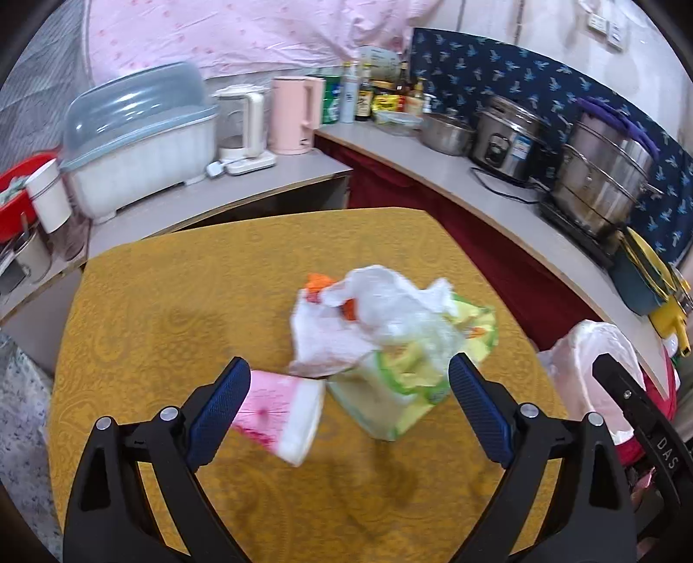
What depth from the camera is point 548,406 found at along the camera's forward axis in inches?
9.67

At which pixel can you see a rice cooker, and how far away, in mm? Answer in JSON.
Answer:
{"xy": [507, 139], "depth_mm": 613}

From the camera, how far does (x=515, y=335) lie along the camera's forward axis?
325mm

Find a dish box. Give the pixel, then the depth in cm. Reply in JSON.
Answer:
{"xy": [139, 152], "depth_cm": 37.5}

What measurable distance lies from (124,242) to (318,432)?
493 mm

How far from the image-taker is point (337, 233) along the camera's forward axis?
1.396 ft

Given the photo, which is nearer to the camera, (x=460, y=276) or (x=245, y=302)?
(x=245, y=302)

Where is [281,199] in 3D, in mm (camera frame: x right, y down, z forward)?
(-239, -293, 909)

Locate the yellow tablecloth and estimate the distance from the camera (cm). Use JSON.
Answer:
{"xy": [173, 303], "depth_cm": 29.1}

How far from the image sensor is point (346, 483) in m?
0.187

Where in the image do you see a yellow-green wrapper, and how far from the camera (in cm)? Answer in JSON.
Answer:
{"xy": [399, 390], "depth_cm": 18.7}

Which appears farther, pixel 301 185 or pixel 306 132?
pixel 306 132

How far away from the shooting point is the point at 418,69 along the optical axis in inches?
36.46

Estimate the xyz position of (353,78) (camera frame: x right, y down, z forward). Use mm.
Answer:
(21, -716, 745)

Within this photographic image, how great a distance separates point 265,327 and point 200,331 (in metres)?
0.080

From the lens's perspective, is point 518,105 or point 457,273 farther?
point 518,105

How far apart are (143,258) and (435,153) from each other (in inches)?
32.39

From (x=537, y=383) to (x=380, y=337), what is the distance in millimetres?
252

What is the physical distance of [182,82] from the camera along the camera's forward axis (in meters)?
0.396

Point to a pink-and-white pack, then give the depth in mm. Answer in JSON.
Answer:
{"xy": [286, 416], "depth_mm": 180}

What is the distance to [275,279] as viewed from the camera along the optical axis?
1.118 ft

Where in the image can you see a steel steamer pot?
[607, 182]

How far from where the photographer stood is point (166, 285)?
0.308 m
